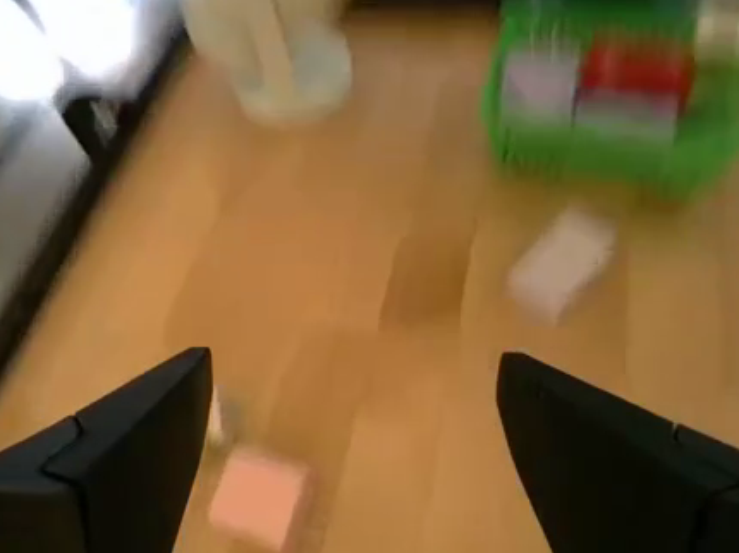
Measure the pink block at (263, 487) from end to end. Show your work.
Physical span ≈ 4.0 cm
Opposite edges: (245, 537), (275, 458)
Span in the image = √((275 - 245)² + (537 - 458)²) = 85 px
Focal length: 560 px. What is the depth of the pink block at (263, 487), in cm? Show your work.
Distance = focal length × physical span / span in the image = 560 × 4.0 / 85 = 26.4 cm
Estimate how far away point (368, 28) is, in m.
0.503
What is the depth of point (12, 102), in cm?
205.0
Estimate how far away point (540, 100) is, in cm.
35.0
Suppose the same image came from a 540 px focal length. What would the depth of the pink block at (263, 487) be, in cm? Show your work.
Distance = focal length × physical span / span in the image = 540 × 4.0 / 85 = 25.4 cm
